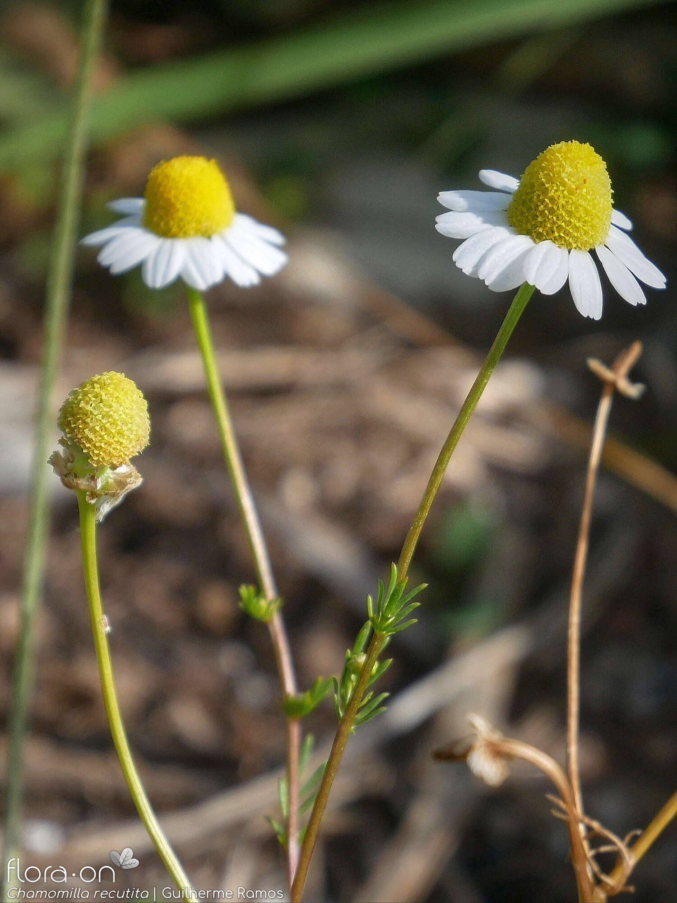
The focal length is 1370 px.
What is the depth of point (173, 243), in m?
0.14
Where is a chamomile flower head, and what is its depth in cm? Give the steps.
Position in the image: (549, 229)
Opposite edges: (438, 198), (664, 276)
Size in the image = √((664 − 438)² + (276 − 198)²) = 239 px
Actual size ≈ 2.1 cm
Distance = focal length × actual size ÷ size in the image = 1370 × 2.1 ÷ 239 = 12.0 cm
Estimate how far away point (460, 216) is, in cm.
11.9
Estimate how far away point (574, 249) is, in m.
0.12
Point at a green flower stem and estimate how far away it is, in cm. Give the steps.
Position in the image: (254, 545)
Opposite edges: (191, 288), (290, 879)
Size in the image = √((290 − 191)² + (879 − 288)²) = 599 px
Actual size ≈ 5.7 cm
Distance = focal length × actual size ÷ size in the image = 1370 × 5.7 ÷ 599 = 13.0 cm
